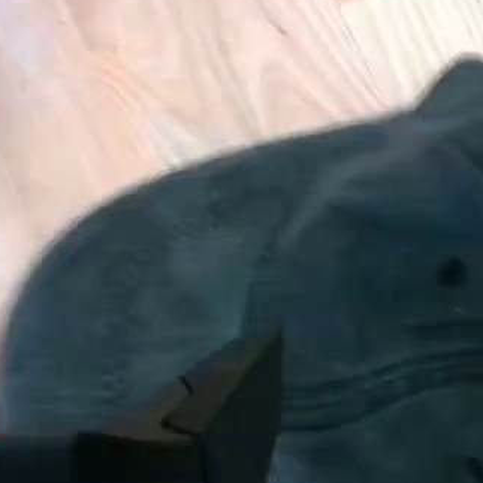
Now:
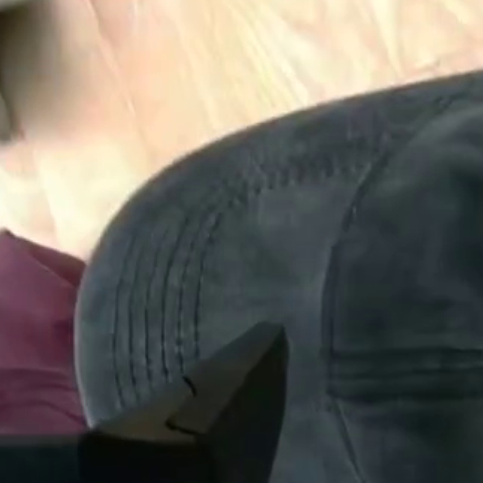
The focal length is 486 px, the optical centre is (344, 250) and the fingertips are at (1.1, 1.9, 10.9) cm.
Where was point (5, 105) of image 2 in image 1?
out of view
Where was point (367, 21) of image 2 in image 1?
[242, 108]
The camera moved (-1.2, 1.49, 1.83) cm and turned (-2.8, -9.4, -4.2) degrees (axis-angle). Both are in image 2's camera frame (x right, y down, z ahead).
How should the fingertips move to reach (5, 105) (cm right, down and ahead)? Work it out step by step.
Match in image 1: out of view, so can't triangulate
Depth ≈ 20.1 cm
Right of the camera ≈ -14.2 cm
Down from the camera ≈ -6.1 cm
From the fingertips = (right, down, depth) − fingertips = (-14.2, -6.1, 20.1) − (1.1, 1.9, 10.9) = (-15.3, -8.0, 9.2) cm
Is that point where the fingertips would close? no
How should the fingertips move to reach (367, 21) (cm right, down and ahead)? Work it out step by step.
Match in image 1: (242, 108)
Lens distortion: small
Without the rotation = (242, 108) rotated by (2.8, 9.4, 4.2) degrees = (334, 81)
Disparity in y = 81 − 21 = 60 px
Pixels from centre = 81 − 250 = -169 px
Depth = (focal length × move down − pixels from centre × move ahead) / disparity = (486 × 1.49 − (-169) × 1.83) / 60 = (724.14 − (-309.27)) / 60 = 1033.41 / 60 = 17.2 cm
Right of the camera = (x − centre x) × depth / focal length = (367 − 344) × 17.2 / 486 = 0.8 cm
Down from the camera = (y − centre y) × depth / focal length = (21 − 250) × 17.2 / 486 = -8.1 cm
From the fingertips = (right, down, depth) − fingertips = (0.8, -8.1, 17.2) − (1.1, 1.9, 10.9) = (-0.3, -10.0, 6.3) cm
Is that point where the fingertips would close? no
